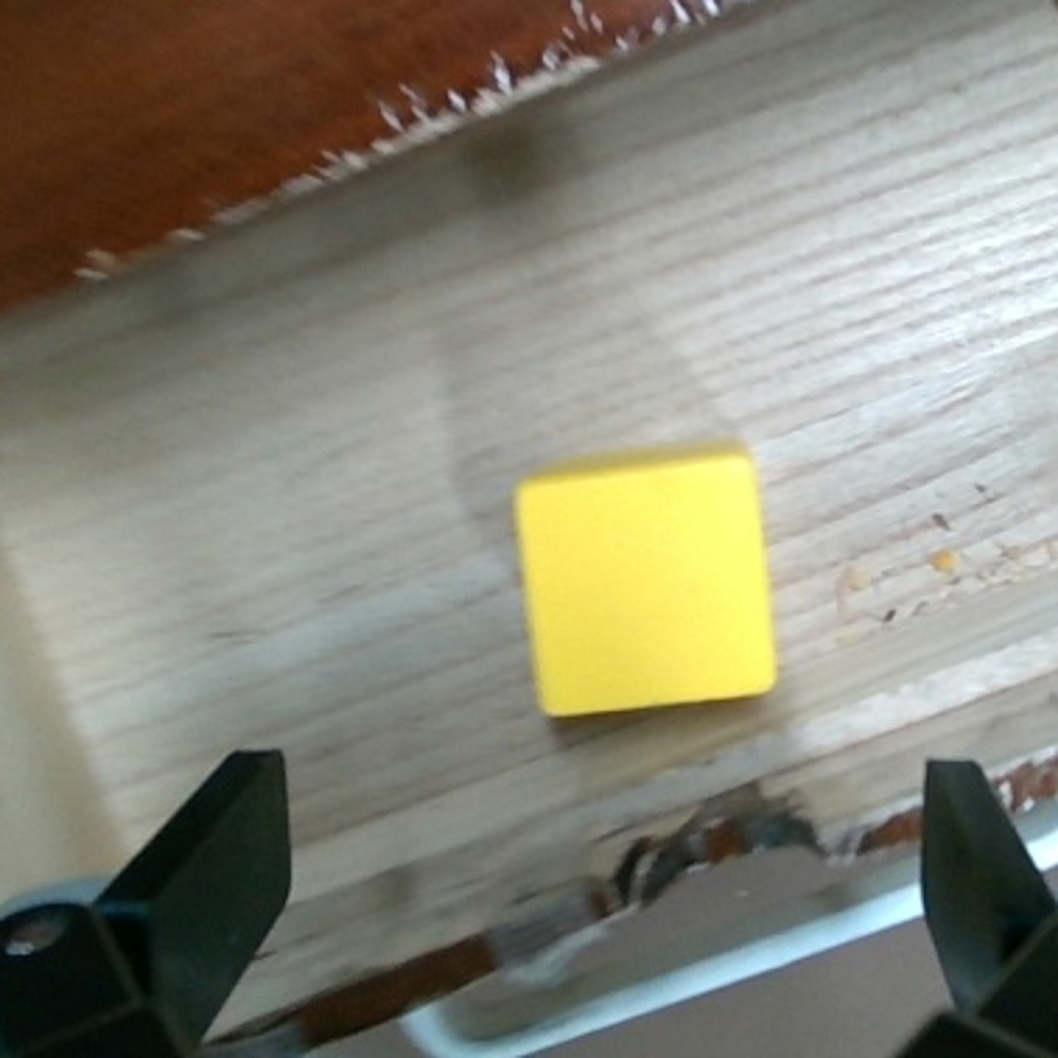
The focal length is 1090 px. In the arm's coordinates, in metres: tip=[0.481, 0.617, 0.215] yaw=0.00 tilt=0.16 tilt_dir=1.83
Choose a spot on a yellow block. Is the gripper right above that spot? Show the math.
Yellow block: pixel (639, 541)
Where the gripper would land: (642, 698)
Offset right in the image ≈ 0.000 m
Offset up in the image ≈ 0.032 m
Image right, in the arm's axes = (cos(yaw), sin(yaw)) = (cos(0.00), sin(0.00)) = (1.000, 0.000)
Image up, in the arm's axes = (-sin(yaw), cos(yaw)) = (0.000, 1.000)
Move = offset right × image right + offset up × image up = 0.000 × (1.000, 0.000) + 0.032 × (0.000, 1.000) = (0.000, 0.032) m
Goal = tip + move = (0.481, 0.617) + (0.000, 0.032) = (0.481, 0.649) m
Length of the move = √(0.000² + 0.032²) = 0.032 m
Lined up (within 0.02 m)? 0.032 ≥ 0.02, so no
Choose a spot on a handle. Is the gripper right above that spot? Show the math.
Handle: pixel (619, 989)
Where the gripper would land: (642, 698)
Offset right in the image ≈ -0.007 m
Offset up in the image ≈ -0.070 m
Image right, in the arm's axes = (cos(yaw), sin(yaw)) = (cos(0.00), sin(0.00)) = (1.000, 0.000)
Image up, in the arm's axes = (-sin(yaw), cos(yaw)) = (0.000, 1.000)
Move = offset right × image right + offset up × image up = -0.007 × (1.000, 0.000) + (-0.070) × (0.000, 1.000) = (-0.007, -0.070) m
Goal = tip + move = (0.481, 0.617) + (-0.007, -0.070) = (0.474, 0.547) m
Length of the move = √((-0.007)² + (-0.070)²) = 0.070 m
Lined up (within 0.02 m)? 0.070 ≥ 0.02, so no
